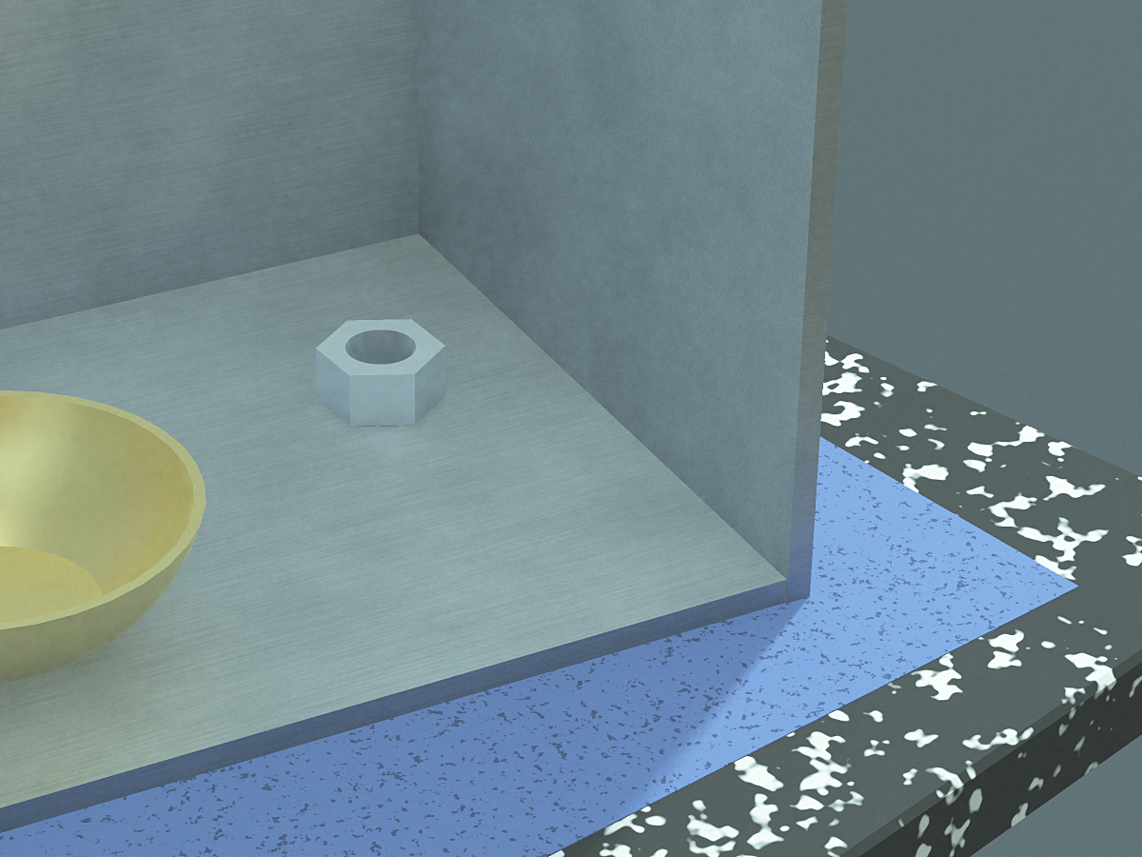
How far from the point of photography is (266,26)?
3.351 feet

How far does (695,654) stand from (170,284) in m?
0.237

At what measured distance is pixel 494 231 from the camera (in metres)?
1.032

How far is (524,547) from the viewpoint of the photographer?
92.8cm

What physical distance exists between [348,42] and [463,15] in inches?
1.66

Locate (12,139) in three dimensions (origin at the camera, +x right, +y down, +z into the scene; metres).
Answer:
(-0.161, -0.084, 0.998)

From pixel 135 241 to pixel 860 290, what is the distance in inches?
79.72

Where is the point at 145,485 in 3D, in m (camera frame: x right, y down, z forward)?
(-0.112, 0.015, 0.907)

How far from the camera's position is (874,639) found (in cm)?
90.6

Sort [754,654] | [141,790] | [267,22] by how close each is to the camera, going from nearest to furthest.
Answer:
[141,790]
[754,654]
[267,22]

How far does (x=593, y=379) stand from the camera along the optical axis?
3.263 ft

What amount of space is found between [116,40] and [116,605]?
0.730 ft

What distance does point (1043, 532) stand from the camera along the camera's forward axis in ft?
3.128

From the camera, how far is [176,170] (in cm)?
103.0

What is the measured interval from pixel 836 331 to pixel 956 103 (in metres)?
0.483

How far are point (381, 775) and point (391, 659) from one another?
0.040 metres

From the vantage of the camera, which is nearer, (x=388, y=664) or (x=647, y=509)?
(x=388, y=664)

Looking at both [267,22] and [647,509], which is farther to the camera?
[267,22]

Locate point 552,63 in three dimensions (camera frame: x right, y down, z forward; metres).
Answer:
(-0.005, -0.103, 0.970)

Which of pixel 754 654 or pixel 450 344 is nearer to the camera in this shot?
pixel 754 654

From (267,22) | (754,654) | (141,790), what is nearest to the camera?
(141,790)

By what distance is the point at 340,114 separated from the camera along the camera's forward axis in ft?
3.440

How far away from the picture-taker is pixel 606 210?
3.154 feet
